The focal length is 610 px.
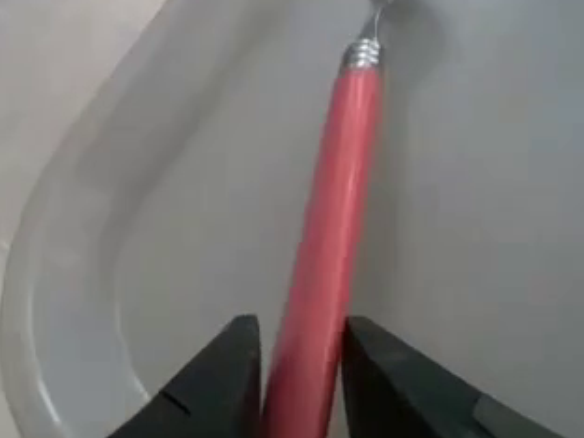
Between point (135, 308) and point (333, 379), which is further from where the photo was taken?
point (135, 308)

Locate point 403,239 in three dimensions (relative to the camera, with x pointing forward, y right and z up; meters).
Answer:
(0.137, 0.025, -0.005)

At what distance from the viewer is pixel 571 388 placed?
0.363ft

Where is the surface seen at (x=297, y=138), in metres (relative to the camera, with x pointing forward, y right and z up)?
(0.161, 0.001, 0.021)

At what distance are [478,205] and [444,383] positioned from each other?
0.065 meters

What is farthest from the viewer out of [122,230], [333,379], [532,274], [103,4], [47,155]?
[103,4]

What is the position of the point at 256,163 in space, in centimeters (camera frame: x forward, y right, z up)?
(16.2, -1.0, 1.5)

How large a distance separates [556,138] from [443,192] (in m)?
0.026

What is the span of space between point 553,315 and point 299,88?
88 millimetres

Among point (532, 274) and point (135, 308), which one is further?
point (135, 308)

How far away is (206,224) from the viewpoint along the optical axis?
159 millimetres

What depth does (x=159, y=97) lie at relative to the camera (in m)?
0.172

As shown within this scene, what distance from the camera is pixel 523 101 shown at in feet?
0.463

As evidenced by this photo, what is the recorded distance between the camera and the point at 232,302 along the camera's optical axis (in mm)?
145

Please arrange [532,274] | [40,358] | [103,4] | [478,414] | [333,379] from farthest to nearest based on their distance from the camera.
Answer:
[103,4] → [40,358] → [532,274] → [333,379] → [478,414]

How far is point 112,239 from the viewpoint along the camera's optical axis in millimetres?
164

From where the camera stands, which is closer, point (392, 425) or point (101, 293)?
point (392, 425)

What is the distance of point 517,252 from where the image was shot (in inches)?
4.95

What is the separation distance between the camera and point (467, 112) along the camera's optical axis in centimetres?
14.5

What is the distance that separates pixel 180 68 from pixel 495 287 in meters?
0.106

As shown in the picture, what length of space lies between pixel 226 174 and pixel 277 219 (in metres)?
0.023

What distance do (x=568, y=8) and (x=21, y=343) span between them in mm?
155

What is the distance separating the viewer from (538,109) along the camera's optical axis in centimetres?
13.9
